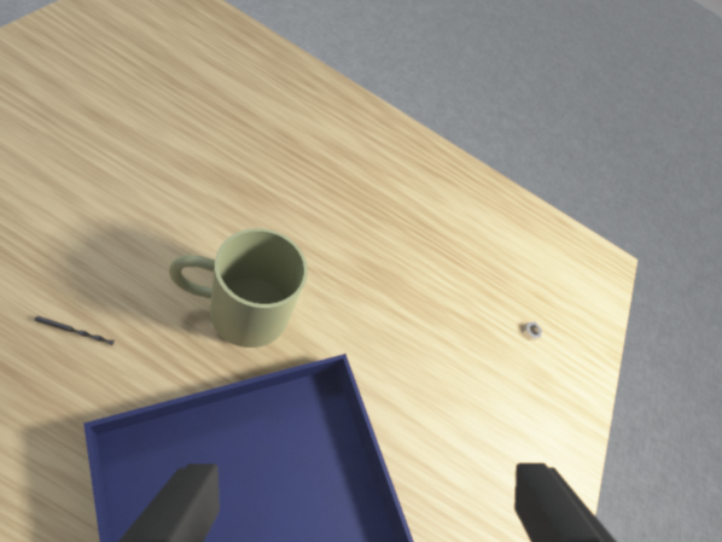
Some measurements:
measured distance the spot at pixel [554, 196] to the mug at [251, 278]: 1766 millimeters.
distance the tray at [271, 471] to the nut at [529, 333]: 316 millimeters.
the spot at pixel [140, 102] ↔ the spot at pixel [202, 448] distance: 390 millimeters.
